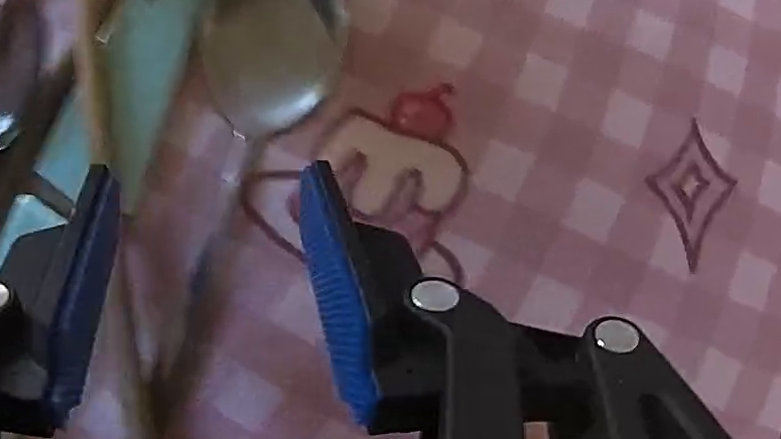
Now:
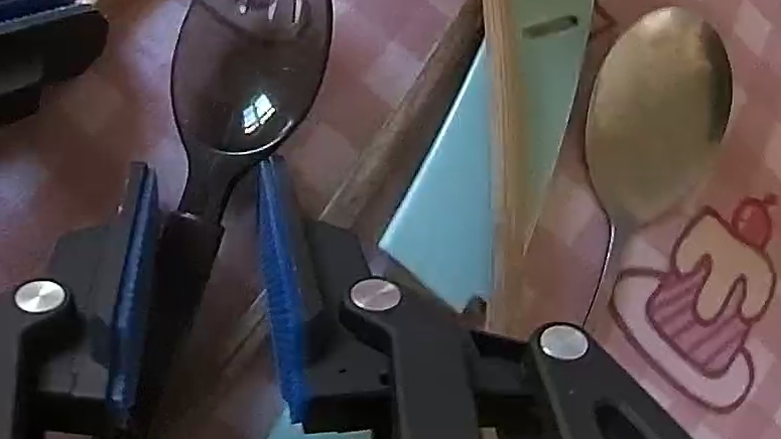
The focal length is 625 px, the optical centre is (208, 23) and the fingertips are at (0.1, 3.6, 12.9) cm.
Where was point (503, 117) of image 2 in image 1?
[88, 73]
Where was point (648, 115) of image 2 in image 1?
[263, 38]
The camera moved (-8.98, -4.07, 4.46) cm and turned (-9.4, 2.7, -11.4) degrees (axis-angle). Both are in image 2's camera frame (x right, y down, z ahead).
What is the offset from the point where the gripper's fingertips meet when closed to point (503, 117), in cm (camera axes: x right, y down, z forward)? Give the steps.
In image 1: (88, 73)
Lens distortion: noticeable, but triangulation still works here
Corrected for the turn = (88, 73) rotated by (9.4, -2.7, 11.4) degrees = (59, -57)
Disparity in x = 59 - 503 = -444 px
Pixels from centre = 59 - 208 = -149 px
Depth = (focal length * move right - pixels from centre * move ahead) / disparity = (625 * (-8.98) - (-149) * 4.46) / (-444) = (-5612.5 - (-664.54)) / (-444) = -4947.96 / (-444) = 11.1 cm
Right of the camera: about 5.7 cm
Down from the camera: about 1.8 cm
From the fingertips = (right, down, depth) - fingertips = (5.7, 1.8, 11.1) - (0.1, 3.6, 12.9) = (5.6, -1.8, -1.8) cm
Between the fingers? no
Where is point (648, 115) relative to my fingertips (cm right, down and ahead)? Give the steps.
In image 1: (263, 38)
Lens distortion: too large to triangulate
Depth: about 10.9 cm
Right of the camera: about 9.5 cm
Down from the camera: about 2.0 cm
From the fingertips = (right, down, depth) - fingertips = (9.5, 2.0, 10.9) - (0.1, 3.6, 12.9) = (9.4, -1.6, -2.0) cm
Between the fingers? no
